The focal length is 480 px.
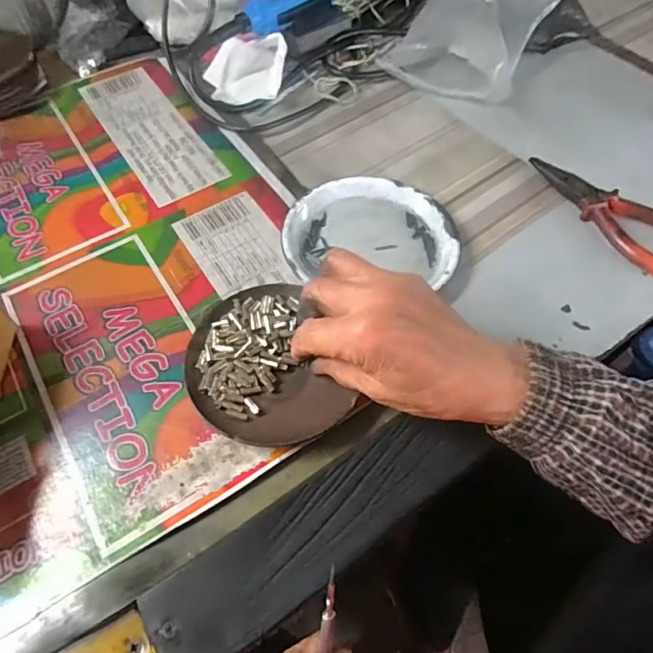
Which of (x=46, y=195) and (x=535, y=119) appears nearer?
(x=46, y=195)

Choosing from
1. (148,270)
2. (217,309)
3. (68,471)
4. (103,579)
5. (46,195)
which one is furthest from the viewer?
(46,195)

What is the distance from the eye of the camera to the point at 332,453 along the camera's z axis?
287 millimetres

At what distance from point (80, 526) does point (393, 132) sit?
1.367 ft

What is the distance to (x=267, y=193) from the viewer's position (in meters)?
0.41

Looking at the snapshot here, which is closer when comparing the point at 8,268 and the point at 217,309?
the point at 217,309

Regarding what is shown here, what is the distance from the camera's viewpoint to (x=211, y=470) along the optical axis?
285 mm

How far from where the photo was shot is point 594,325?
1.146 feet

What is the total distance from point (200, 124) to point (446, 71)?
0.25 m

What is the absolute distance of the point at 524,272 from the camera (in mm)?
383

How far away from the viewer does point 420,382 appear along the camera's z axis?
245 mm

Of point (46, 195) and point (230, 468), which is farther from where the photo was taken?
point (46, 195)

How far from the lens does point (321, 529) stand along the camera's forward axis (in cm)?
26.4

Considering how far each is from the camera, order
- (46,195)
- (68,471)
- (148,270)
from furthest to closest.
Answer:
(46,195)
(148,270)
(68,471)

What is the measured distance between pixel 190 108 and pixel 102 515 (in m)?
0.39

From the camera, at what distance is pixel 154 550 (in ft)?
0.86

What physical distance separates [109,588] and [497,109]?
0.51 meters

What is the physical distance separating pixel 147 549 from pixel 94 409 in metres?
0.10

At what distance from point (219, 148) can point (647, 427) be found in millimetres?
395

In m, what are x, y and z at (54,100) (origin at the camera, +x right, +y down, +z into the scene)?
(-0.277, -0.230, 0.478)

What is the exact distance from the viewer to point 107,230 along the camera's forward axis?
1.262 feet

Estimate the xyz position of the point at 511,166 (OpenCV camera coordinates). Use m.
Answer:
(0.168, -0.146, 0.440)

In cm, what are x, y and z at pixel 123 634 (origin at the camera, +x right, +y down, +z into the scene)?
(-10.5, 15.8, 24.1)
